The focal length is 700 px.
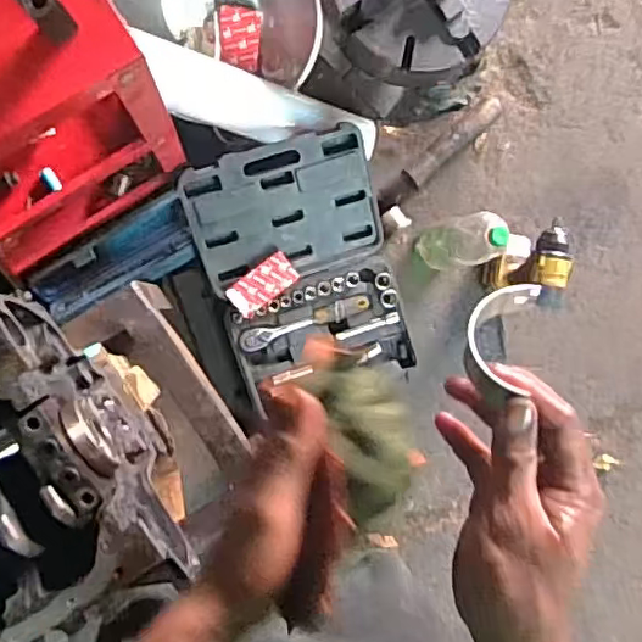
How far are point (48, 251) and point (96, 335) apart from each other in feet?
1.061

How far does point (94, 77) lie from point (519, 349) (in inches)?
43.57

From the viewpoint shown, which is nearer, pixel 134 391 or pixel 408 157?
pixel 134 391

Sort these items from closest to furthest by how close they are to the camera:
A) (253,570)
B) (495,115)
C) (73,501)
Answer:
(253,570)
(73,501)
(495,115)

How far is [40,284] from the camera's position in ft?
4.207

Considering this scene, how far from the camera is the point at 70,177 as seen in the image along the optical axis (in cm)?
97.2

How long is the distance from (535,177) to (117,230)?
85.1cm

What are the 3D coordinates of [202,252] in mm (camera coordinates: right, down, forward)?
(-212, -123, 1267)

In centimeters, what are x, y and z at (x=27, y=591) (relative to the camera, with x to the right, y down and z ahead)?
(-30.0, 27.7, 72.1)

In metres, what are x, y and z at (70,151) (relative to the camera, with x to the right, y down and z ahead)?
(-0.338, -0.228, 0.952)

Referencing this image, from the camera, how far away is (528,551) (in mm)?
338

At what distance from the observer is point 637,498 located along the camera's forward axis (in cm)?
153.4

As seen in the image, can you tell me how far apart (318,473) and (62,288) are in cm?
105.1

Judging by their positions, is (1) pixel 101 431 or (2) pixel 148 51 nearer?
(1) pixel 101 431

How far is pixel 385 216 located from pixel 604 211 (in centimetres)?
49.7

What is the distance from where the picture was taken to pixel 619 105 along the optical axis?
58.08 inches

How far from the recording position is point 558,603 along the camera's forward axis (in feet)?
1.115

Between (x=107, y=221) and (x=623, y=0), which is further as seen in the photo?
(x=623, y=0)

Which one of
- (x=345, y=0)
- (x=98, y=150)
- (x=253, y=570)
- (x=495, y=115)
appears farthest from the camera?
(x=495, y=115)

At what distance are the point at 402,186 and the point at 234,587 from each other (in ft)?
3.643

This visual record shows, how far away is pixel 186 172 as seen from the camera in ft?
3.940

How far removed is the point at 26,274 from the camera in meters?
1.266

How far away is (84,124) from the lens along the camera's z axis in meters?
0.940
